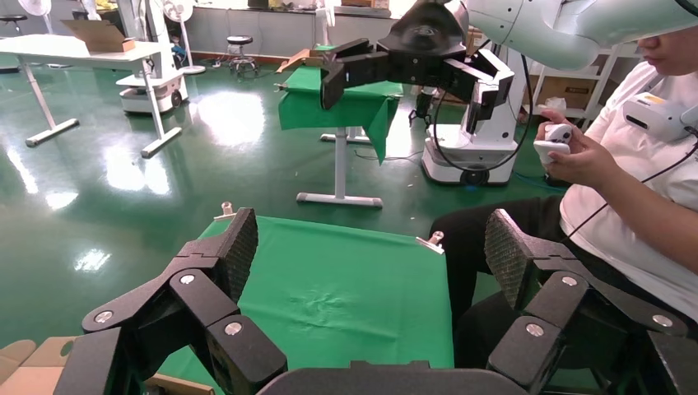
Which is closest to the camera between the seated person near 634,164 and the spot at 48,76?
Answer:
seated person near 634,164
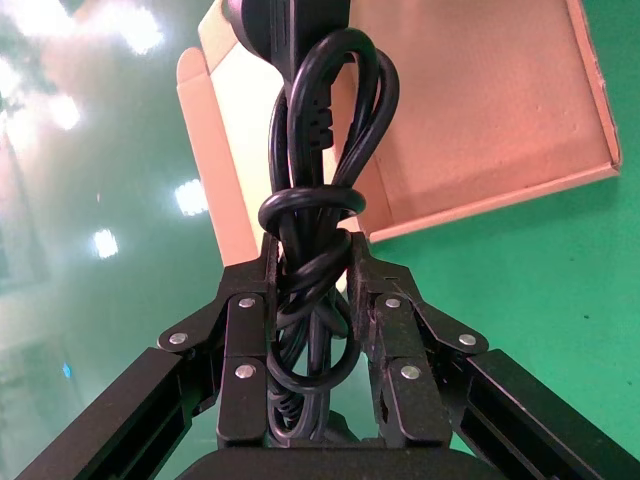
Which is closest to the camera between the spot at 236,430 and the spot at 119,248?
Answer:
spot at 236,430
